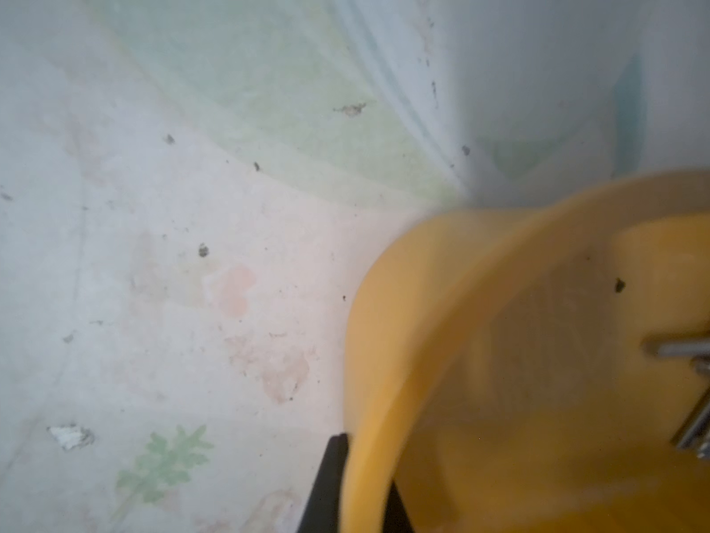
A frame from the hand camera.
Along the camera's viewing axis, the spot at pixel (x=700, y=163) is 13.9 cm out.
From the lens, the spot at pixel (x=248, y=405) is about 11.0 cm away.
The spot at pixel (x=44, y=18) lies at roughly 7.6 cm from the camera.
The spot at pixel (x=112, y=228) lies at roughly 8.8 cm from the camera.
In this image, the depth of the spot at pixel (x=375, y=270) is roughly 10.7 cm.
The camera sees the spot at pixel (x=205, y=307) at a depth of 9.9 cm.
